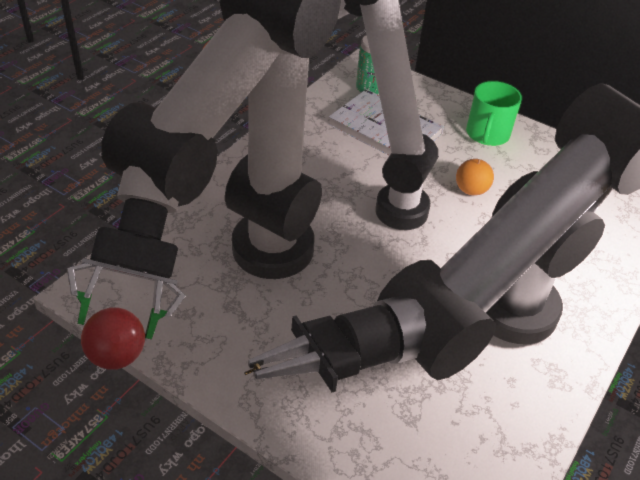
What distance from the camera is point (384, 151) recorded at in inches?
56.05

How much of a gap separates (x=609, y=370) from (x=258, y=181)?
0.588 meters

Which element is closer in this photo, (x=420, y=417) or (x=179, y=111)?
(x=179, y=111)

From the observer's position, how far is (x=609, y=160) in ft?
3.068

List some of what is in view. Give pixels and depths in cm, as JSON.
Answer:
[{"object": "mug", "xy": [490, 118], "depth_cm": 139.2}]

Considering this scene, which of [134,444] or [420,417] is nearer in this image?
[420,417]

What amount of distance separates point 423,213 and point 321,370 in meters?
0.496

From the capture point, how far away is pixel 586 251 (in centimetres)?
102.4

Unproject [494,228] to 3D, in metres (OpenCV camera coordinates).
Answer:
(0.218, -0.014, 0.928)

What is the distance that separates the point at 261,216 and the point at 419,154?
0.925ft

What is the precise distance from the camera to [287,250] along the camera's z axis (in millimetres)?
1184

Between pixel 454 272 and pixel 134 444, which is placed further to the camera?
pixel 134 444

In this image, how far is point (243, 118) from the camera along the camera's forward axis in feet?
9.475

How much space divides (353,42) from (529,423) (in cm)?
257.0

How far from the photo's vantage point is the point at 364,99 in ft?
4.964

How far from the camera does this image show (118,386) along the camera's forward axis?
2.016 meters

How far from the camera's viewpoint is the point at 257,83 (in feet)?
3.188

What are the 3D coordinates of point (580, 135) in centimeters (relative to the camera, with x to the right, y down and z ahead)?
(33.7, -13.5, 96.0)
